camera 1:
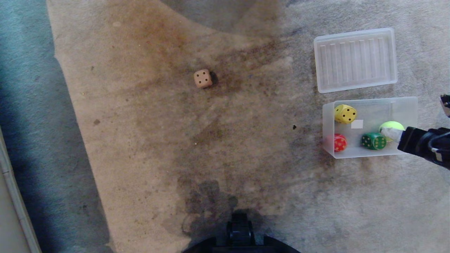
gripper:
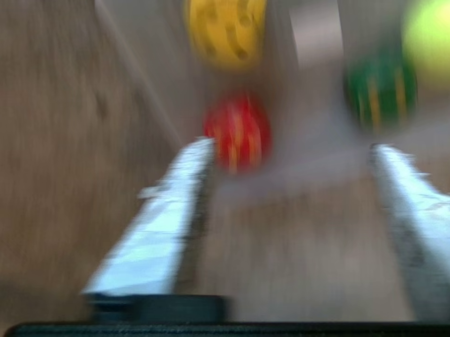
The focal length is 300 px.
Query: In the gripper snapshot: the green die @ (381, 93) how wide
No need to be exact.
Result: 56 mm.
